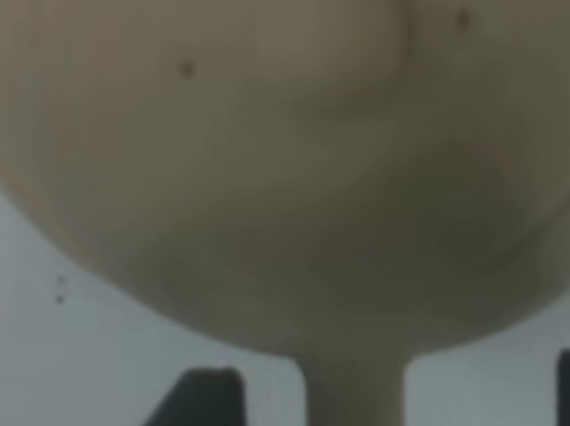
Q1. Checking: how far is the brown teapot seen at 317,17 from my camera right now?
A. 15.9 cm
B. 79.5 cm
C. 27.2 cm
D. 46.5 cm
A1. A

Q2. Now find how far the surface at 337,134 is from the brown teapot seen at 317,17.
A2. 1.8 cm.

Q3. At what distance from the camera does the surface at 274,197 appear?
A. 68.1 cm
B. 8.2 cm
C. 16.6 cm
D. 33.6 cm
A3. C

